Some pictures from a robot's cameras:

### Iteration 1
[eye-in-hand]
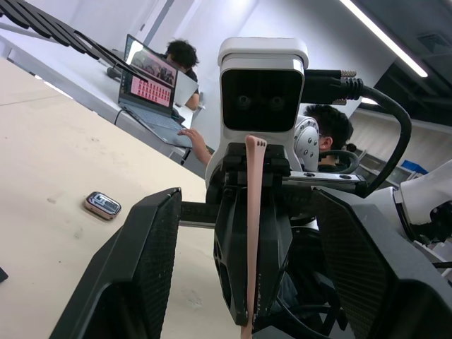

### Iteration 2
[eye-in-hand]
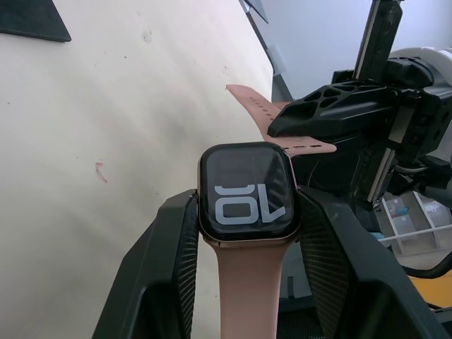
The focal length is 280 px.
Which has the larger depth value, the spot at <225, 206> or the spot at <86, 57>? The spot at <86, 57>
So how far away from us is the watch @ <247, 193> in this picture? 9.5 cm
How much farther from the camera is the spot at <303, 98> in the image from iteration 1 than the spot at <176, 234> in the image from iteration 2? 8.9 cm
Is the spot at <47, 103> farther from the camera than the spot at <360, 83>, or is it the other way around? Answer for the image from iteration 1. The spot at <47, 103>
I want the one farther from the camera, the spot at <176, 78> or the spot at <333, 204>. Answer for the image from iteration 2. The spot at <176, 78>
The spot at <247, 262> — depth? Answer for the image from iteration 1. 9.8 cm
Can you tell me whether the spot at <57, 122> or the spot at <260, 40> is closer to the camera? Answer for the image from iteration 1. The spot at <260, 40>
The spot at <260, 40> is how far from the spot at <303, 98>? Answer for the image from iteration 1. 4.0 cm
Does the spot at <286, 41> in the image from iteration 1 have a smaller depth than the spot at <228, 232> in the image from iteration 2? No
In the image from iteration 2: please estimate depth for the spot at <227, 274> 9.6 cm
